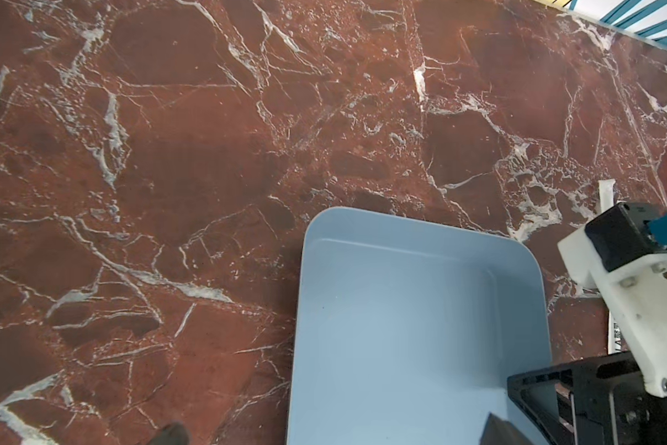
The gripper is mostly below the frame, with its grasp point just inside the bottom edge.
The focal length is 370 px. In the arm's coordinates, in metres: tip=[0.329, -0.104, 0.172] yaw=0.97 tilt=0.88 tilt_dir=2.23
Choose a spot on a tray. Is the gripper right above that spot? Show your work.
Tray: at (420, 308)
Going straight down, the gripper lands at: (251, 400)
Error right in the picture ≈ 0.121 m
Error up in the picture ≈ 0.057 m
Picture right, in the arm's axes = (cos(yaw), sin(yaw)) = (cos(0.97), sin(0.97)) = (0.565, 0.825)
Picture up, in the arm's axes = (-sin(yaw), cos(yaw)) = (-0.825, 0.565)
Move = error right · picture right + error up · picture up = 0.121 · (0.565, 0.825) + 0.057 · (-0.825, 0.565) = (0.021, 0.132) m
New position = tip + move = (0.329, -0.104) + (0.021, 0.132) = (0.350, 0.028) m
Distance to move = √(0.021² + 0.132²) = 0.134 m
Lined up (within 0.02 m)? 0.134 ≥ 0.02, so no
